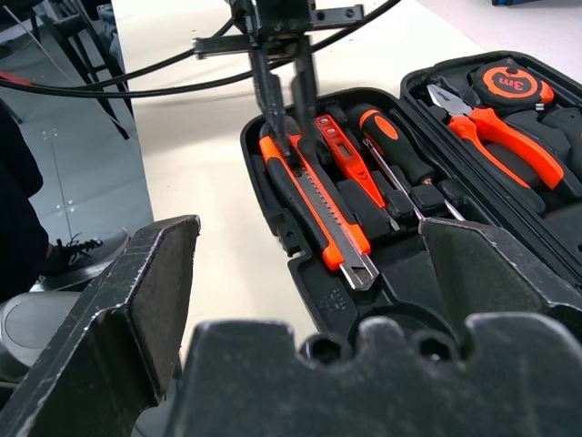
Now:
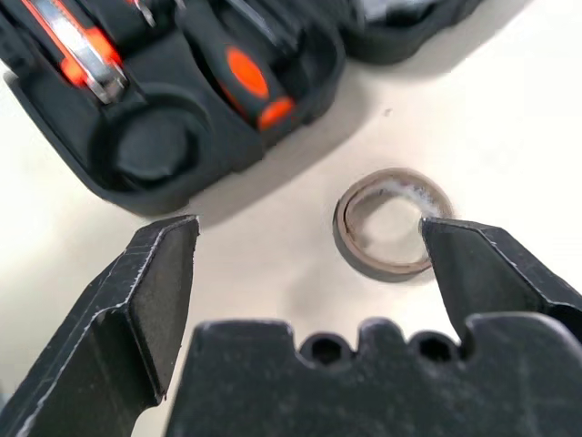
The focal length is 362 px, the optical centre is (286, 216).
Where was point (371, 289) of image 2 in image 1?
out of view
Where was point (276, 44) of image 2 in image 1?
hidden
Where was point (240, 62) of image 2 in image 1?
hidden
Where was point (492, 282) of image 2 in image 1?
on the gripper
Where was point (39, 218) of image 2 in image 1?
hidden
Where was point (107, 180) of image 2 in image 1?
hidden
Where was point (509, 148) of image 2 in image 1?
out of view
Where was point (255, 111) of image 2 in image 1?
hidden
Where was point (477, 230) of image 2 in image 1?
on the gripper
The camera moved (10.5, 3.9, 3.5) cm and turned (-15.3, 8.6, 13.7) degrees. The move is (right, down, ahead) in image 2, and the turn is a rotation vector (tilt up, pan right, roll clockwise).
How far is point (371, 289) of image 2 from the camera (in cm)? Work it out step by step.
Match in image 1: out of view, so can't triangulate
Depth by eye: about 16.0 cm
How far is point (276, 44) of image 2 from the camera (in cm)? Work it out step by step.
Match in image 1: hidden, so can't triangulate
Depth by eye: about 19.6 cm
